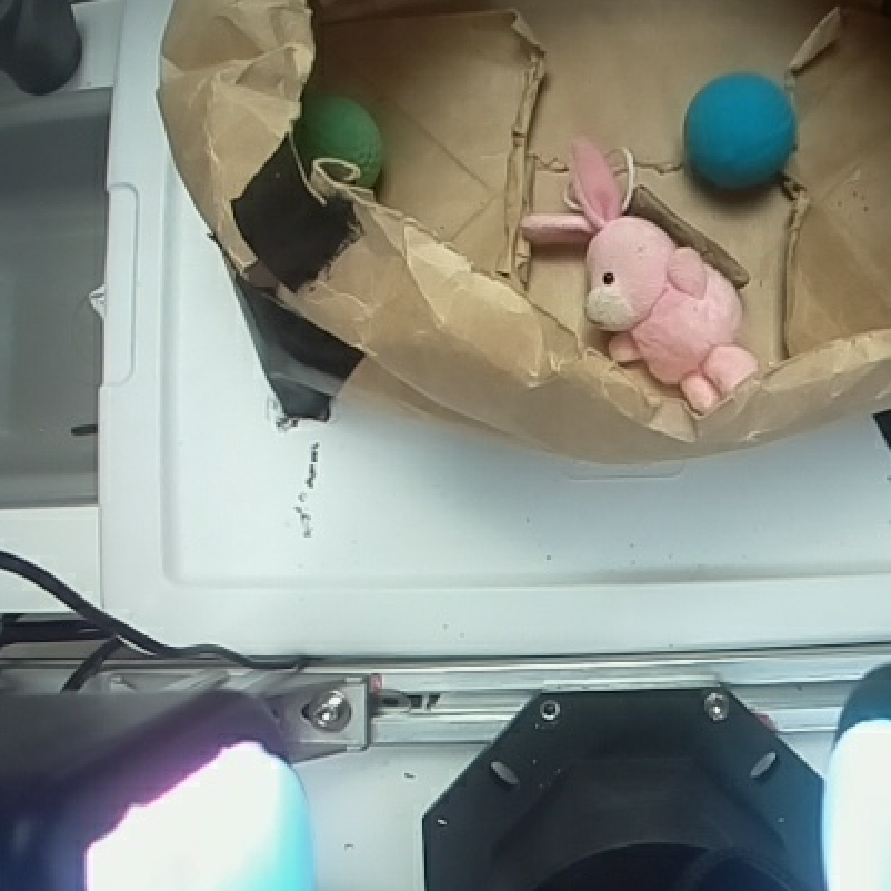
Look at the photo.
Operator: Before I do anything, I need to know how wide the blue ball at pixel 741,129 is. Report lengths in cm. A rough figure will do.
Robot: roughly 4 centimetres
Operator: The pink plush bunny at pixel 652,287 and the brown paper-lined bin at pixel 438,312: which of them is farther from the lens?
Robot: the pink plush bunny
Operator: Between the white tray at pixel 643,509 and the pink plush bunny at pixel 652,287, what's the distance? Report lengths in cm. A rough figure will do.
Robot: roughly 8 centimetres
